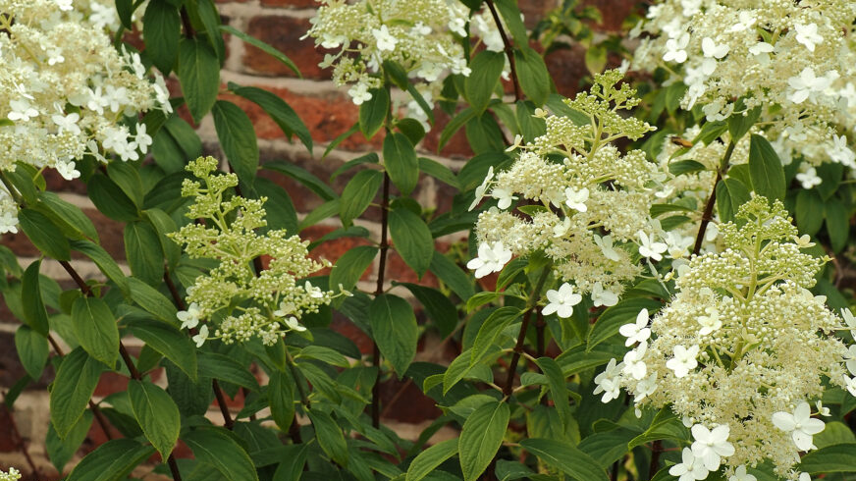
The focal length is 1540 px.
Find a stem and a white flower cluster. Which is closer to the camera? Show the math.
Stem: at (377, 293), depth ≈ 155.0 cm
White flower cluster: at (579, 201), depth ≈ 113.2 cm
Compare the depths: 113.2 < 155.0
Answer: white flower cluster
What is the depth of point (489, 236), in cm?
120.7
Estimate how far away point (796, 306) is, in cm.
106.0
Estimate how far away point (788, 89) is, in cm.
128.7
